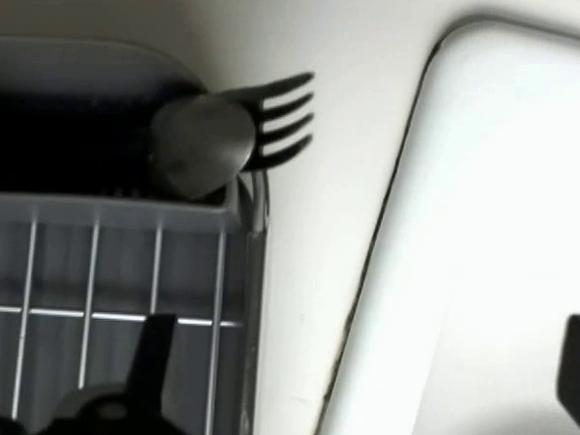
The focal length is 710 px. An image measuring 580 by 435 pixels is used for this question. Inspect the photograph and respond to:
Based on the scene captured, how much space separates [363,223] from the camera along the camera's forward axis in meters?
0.39

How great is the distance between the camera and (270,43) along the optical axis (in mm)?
404

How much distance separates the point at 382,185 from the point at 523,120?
0.08 metres

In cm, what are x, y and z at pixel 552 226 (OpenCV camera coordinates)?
(13.5, 0.5, 37.9)

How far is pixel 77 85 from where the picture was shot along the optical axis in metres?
0.26

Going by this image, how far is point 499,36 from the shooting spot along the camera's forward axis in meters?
0.39

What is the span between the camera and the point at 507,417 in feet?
1.78

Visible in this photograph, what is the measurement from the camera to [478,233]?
37.7 centimetres

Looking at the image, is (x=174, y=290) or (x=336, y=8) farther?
(x=336, y=8)

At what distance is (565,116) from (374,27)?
0.11 metres

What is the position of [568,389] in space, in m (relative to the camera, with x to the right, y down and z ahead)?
(0.061, 0.038, 0.160)

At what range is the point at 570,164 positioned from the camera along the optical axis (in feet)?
1.25

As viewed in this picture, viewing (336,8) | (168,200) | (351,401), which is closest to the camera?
(168,200)

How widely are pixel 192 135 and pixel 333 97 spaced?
0.18 metres

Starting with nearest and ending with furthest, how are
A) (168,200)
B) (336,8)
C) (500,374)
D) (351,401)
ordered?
(168,200)
(351,401)
(336,8)
(500,374)

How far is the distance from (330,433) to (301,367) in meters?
0.04

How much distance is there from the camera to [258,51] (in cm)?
40.3

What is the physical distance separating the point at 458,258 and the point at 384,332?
0.05 meters

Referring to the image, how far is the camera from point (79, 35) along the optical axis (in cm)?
40.6

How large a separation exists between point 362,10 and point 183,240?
0.17 m

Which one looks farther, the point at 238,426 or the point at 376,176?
the point at 376,176

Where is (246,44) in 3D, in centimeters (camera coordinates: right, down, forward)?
(-2.5, -9.6, 40.4)

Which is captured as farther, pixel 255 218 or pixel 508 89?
pixel 508 89
